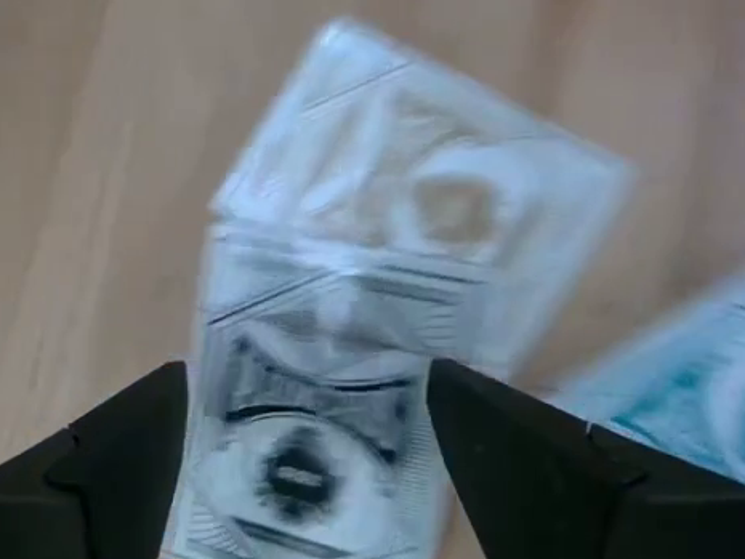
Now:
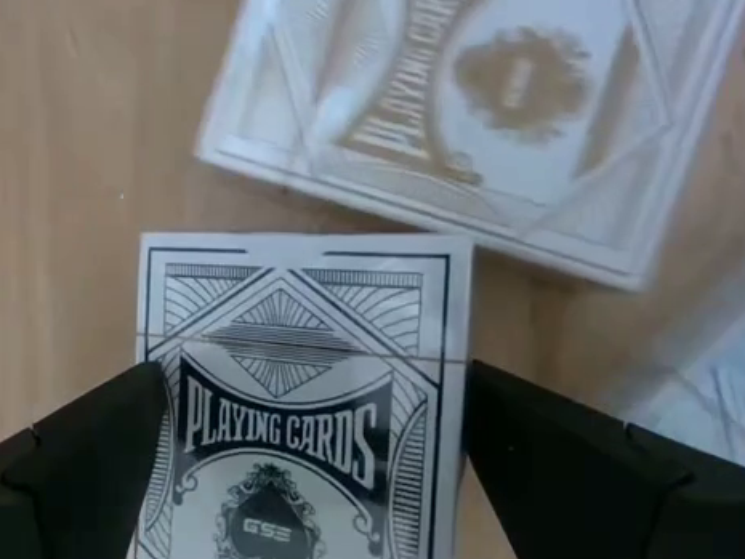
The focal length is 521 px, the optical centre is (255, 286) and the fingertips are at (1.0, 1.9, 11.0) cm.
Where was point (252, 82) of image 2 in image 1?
[262, 168]
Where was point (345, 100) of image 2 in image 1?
[329, 192]
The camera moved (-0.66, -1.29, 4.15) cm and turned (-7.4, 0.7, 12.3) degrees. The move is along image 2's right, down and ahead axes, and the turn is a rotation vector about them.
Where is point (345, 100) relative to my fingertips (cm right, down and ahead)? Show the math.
In image 1: (329, 192)
Lens distortion: small
With the camera's turn undone = (329, 192) rotated by (7.4, -0.7, -12.3) degrees = (295, 108)
Disparity in x = 295 − 345 = -50 px
Pixels from centre = 295 − 255 = 40 px
Depth = (focal length × move right − pixels from centre × move ahead) ÷ disparity = (521 × (-0.66) − 40 × 4.15) ÷ (-50) = (-343.86 − 166) ÷ (-50) = -509.86 ÷ (-50) = 10.2 cm
Right of the camera = (x − centre x) × depth ÷ focal length = (345 − 255) × 10.2 ÷ 521 = 1.8 cm
Down from the camera = (y − centre y) × depth ÷ focal length = (100 − 286) × 10.2 ÷ 521 = -3.6 cm
Offset = (right, down, depth) − fingertips = (1.8, -3.6, 10.2) − (1.0, 1.9, 11.0) = (0.8, -5.5, -0.8) cm
Between the fingers? no
